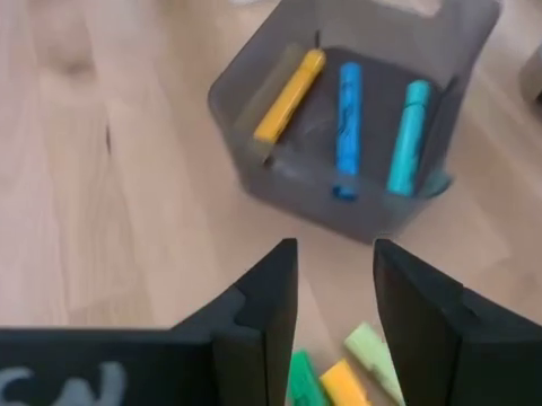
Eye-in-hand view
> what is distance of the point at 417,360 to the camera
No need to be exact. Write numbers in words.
seventy-two millimetres
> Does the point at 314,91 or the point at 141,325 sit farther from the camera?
the point at 314,91
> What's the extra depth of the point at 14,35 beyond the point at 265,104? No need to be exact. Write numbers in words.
sixty-seven millimetres
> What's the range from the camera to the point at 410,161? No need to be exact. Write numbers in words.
two hundred sixty millimetres
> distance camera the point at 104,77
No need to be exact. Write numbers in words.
three hundred twenty-four millimetres
